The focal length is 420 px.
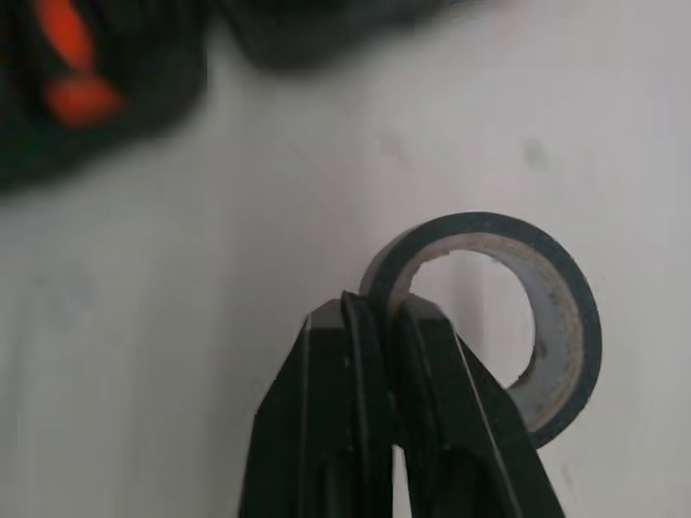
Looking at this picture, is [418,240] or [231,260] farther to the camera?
[231,260]

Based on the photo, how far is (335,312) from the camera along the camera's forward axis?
8.6 cm

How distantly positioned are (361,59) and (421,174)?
0.051 meters

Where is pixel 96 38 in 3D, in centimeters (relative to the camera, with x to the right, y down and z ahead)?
(-8.7, -7.9, 14.9)

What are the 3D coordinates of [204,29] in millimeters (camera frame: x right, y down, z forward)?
(-50, -84, 152)

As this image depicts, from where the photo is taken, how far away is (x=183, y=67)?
0.148 metres

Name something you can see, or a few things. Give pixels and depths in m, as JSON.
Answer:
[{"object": "black tape roll", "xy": [574, 297], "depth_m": 0.087}]

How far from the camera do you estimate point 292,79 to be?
0.157 metres

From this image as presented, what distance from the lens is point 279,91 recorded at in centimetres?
15.6

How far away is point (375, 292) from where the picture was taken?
8.7 cm

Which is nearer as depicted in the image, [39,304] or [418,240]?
[418,240]

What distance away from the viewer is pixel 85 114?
0.142 m

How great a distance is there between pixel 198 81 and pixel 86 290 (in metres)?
0.083

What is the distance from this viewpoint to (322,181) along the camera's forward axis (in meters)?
0.147

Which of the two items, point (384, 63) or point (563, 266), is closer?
point (563, 266)

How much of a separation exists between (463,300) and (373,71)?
90 millimetres

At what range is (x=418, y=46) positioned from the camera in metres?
0.158
